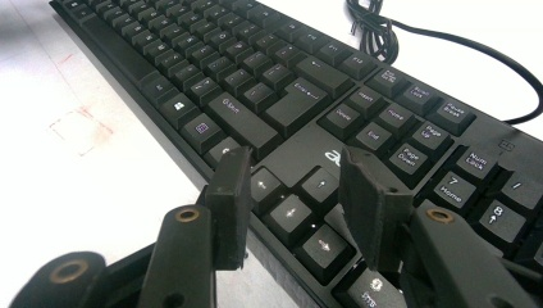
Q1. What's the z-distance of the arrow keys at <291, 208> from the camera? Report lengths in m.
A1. 0.119 m

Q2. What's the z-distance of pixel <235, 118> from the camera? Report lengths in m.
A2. 0.151 m

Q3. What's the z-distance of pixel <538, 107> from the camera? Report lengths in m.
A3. 0.134 m

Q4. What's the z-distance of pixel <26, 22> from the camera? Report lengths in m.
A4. 0.273 m

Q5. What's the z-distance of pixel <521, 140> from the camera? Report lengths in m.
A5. 0.131 m

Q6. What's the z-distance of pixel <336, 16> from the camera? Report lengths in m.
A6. 0.245 m

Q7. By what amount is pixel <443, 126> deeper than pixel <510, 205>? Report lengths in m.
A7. 0.026 m

